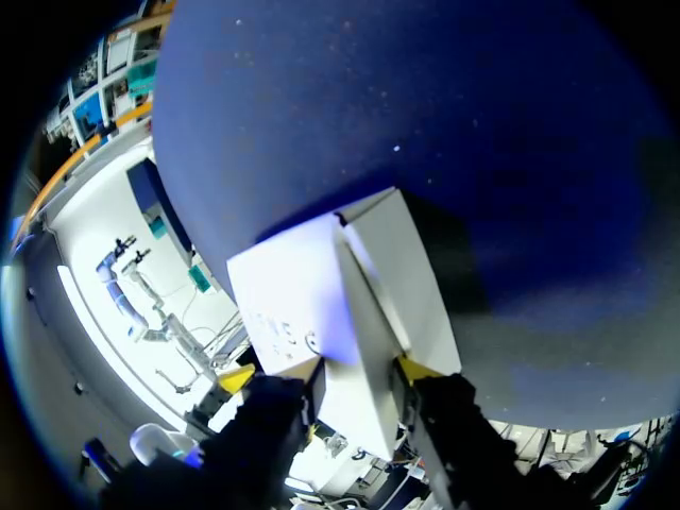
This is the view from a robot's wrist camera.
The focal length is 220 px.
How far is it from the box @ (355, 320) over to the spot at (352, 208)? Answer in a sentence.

A straight line from the box @ (355, 320) to the spot at (352, 208) would be 4.4 centimetres long.

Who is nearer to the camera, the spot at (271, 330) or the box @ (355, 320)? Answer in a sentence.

Checking the spot at (271, 330) against the box @ (355, 320), the one with less depth is the box @ (355, 320).

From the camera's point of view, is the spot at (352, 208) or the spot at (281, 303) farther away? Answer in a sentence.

Comparing the spot at (352, 208) and the spot at (281, 303), the more distant object is the spot at (281, 303).

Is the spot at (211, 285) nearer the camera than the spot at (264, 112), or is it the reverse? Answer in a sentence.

In the comparison between the spot at (211, 285) and the spot at (264, 112), the closer to the camera is the spot at (264, 112).

